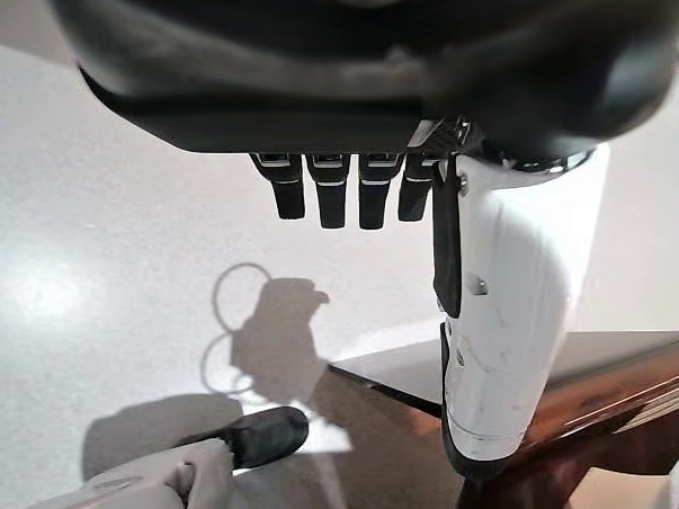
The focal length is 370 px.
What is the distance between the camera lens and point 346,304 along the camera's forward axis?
1.970 ft

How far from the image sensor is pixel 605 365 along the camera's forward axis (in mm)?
287

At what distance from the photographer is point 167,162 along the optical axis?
2.040ft

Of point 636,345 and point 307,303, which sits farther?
point 307,303

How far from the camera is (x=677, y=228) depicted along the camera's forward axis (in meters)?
0.825

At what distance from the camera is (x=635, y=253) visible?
30.27 inches

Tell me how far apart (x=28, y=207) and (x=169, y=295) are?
0.243 metres

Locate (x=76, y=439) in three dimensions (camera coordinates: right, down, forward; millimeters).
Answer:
(-325, 229, 469)

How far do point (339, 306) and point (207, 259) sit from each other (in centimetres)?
22.0

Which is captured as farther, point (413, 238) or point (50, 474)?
point (413, 238)

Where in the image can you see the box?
[619, 498]

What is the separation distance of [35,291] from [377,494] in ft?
1.804

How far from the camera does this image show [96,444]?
0.471 meters

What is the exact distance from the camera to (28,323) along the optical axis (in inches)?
19.80

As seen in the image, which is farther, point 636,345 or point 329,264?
point 329,264

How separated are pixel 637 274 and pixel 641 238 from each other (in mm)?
95

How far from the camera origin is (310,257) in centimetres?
61.6

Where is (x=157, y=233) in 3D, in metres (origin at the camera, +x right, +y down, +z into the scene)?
(-0.281, -0.032, 0.578)
